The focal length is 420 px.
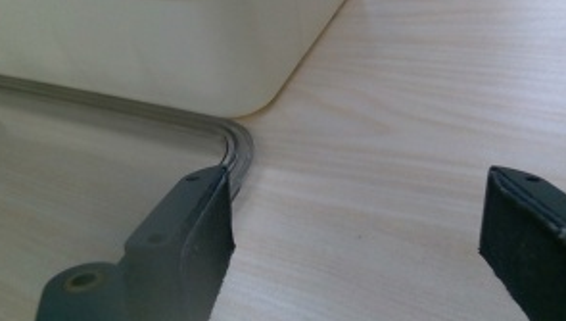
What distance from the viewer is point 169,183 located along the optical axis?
0.680ft

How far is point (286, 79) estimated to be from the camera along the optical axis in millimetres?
240

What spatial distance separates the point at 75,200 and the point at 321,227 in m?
0.123

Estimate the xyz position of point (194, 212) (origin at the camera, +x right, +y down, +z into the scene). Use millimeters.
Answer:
(-17, 10, 81)

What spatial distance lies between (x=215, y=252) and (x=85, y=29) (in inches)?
6.90

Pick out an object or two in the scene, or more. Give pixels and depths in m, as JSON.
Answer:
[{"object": "cream box", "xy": [154, 43], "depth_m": 0.204}]

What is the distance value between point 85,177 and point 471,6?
0.256m

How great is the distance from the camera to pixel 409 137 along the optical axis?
19.8 centimetres

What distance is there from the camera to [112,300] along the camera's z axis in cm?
6.4

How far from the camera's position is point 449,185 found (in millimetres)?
174

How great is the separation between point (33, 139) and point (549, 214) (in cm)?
26.6

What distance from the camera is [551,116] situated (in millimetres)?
190

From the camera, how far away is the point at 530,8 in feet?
0.835

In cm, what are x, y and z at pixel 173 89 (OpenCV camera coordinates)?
(-5.7, -3.8, 22.7)

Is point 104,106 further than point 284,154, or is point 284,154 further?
point 104,106

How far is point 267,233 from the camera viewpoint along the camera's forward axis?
6.92 inches

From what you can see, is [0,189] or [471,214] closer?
[471,214]

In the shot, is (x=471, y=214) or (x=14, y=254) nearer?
(x=471, y=214)
